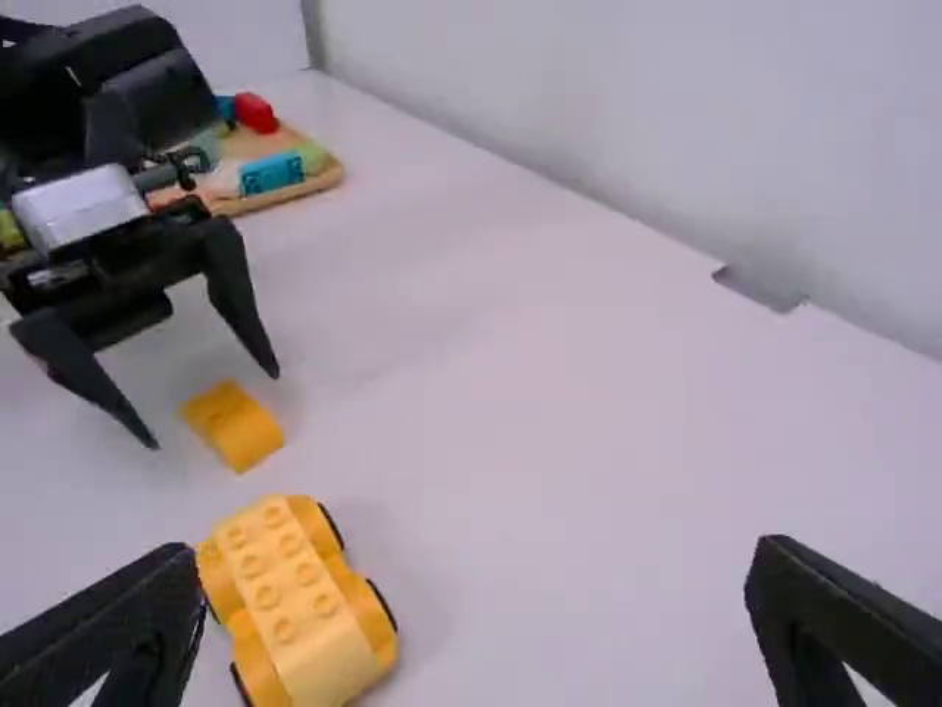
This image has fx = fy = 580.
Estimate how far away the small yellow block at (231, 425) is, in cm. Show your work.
True size ≈ 3.3 cm
Opposite edges: (210, 447), (255, 402)
Size in the image = √((255 - 210)² + (447 - 402)²) = 64 px
Depth = focal length · true size / size in the image = 580 · 3.3 / 64 = 29.9 cm
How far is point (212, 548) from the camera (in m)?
0.252
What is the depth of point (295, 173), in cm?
55.3
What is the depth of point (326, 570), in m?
0.231
